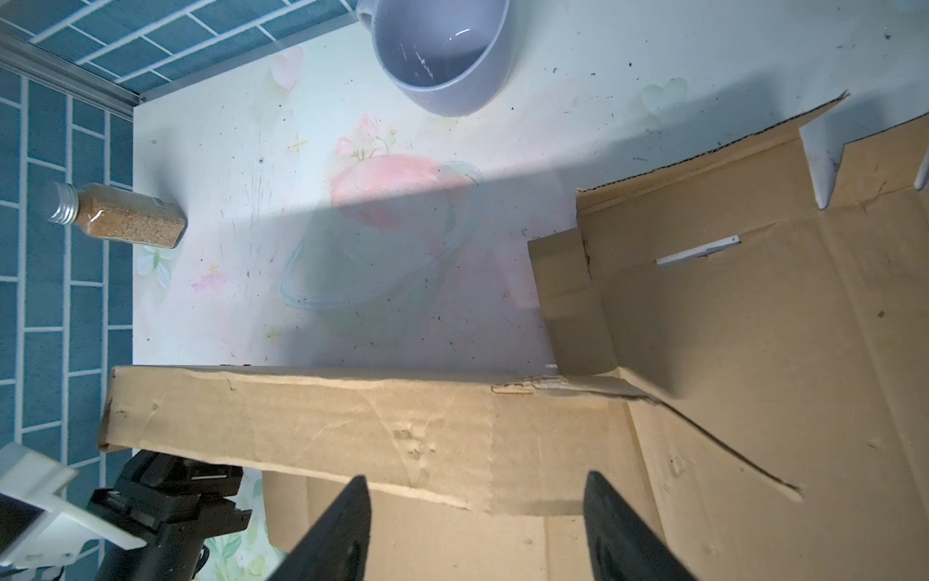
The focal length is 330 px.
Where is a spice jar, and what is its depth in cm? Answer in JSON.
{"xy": [114, 214], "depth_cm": 39.2}
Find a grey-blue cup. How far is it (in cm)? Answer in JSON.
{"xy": [443, 43], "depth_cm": 31.8}
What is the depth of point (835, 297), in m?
0.231
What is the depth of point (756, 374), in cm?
24.5
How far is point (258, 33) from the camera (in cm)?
43.6
